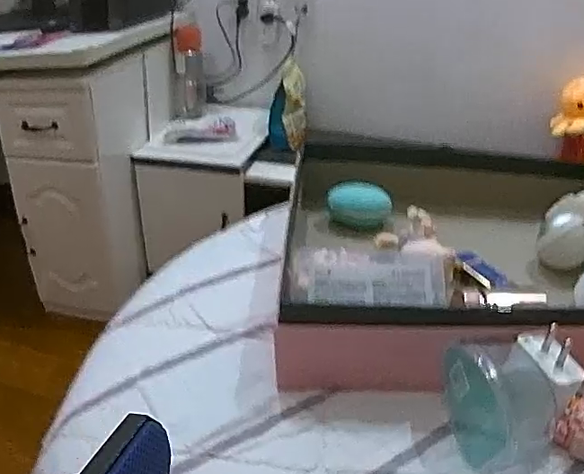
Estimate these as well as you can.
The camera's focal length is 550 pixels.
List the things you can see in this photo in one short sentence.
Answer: In view are a pink box with a dark rim holding a teal egg-shaped object and other small items, a clear and teal round container, a white plug with metal prongs, a marbled table, white cabinets, a bottle with an orange top, cables at the wall and a glowing orange figure.
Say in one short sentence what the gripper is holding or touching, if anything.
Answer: The gripper doesn't appear to be holding or touching anything.
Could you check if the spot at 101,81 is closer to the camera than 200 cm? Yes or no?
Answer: yes
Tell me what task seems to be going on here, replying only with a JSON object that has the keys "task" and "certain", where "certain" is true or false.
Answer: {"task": "possibly sorting small items into or out of a pink box on a table", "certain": false}
